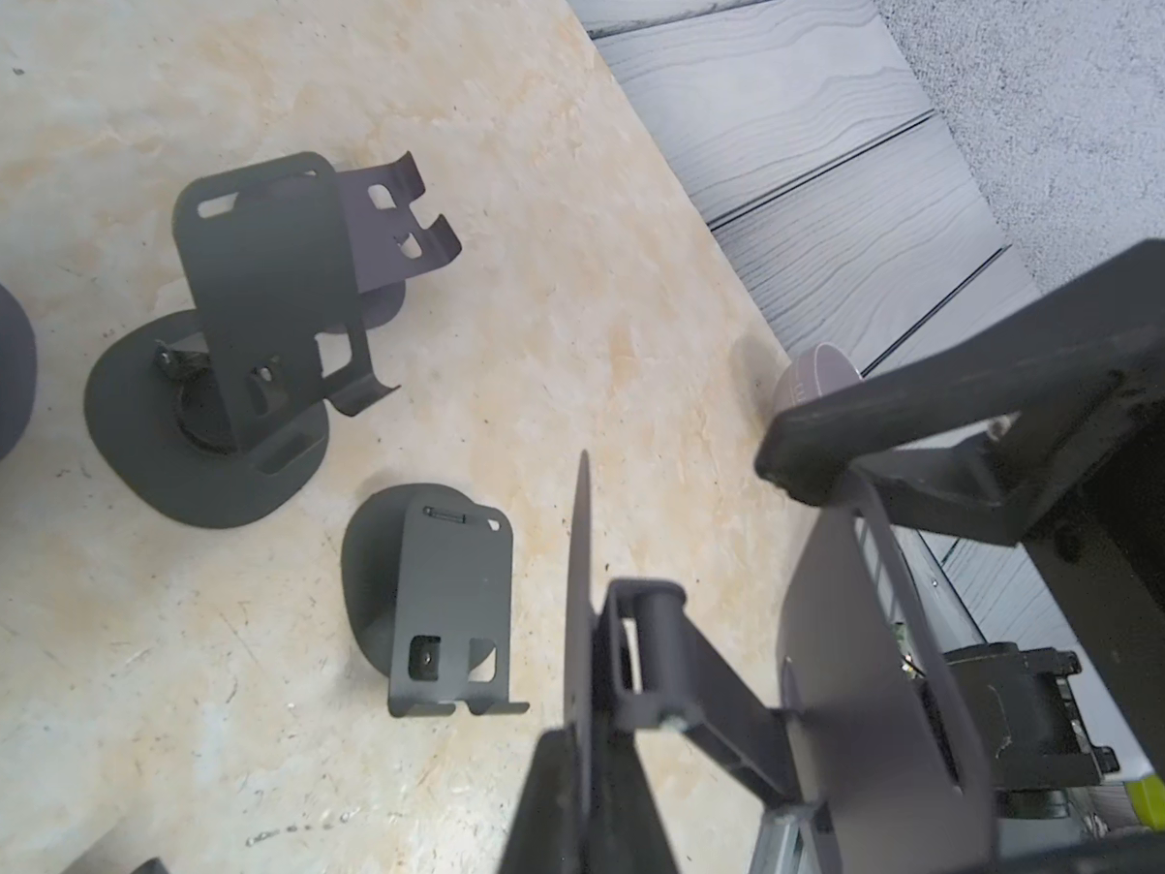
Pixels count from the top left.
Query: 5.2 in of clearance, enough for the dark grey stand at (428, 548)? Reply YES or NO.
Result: YES
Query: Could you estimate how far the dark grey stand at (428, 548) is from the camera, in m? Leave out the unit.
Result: 0.268
